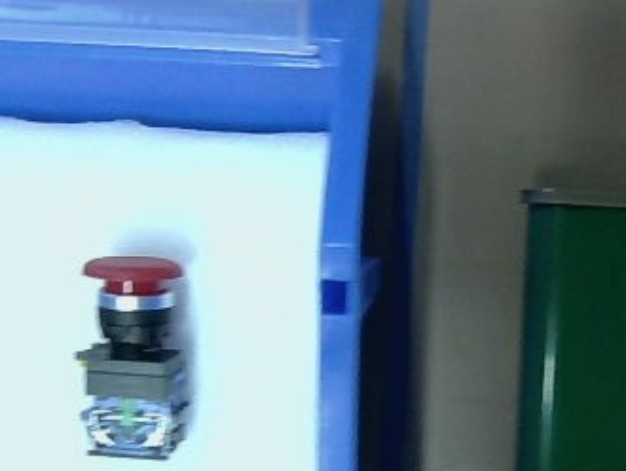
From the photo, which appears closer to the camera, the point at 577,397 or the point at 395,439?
the point at 577,397

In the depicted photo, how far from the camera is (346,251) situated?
0.257 meters

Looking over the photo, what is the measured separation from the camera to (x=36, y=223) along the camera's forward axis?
383mm

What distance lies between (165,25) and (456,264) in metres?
0.154

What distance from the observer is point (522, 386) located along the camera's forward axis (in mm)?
326

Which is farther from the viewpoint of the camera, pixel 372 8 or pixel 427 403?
pixel 427 403

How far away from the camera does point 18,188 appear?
384 millimetres

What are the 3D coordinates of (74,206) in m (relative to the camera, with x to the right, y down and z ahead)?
(-0.098, -0.011, 0.381)

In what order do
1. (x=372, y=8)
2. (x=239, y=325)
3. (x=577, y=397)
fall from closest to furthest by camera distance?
(x=577, y=397)
(x=372, y=8)
(x=239, y=325)

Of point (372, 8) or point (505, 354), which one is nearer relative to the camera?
point (372, 8)

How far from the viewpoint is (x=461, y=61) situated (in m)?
0.385

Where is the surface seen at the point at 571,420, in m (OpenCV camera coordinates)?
(0.097, 0.069, 0.317)

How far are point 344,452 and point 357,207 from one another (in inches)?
2.90

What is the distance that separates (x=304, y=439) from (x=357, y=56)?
159 mm

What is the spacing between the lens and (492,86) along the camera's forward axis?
384mm

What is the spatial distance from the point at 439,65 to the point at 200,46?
0.108 m

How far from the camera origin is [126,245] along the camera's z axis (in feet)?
1.243

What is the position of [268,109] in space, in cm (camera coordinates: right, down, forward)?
(-1.7, -4.9, 35.8)

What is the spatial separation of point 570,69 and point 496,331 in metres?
0.118

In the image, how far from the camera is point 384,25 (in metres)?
0.389

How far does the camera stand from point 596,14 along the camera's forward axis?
0.378 meters

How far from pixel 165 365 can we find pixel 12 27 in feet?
0.450

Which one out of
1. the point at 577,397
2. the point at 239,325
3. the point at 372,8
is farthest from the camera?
the point at 239,325
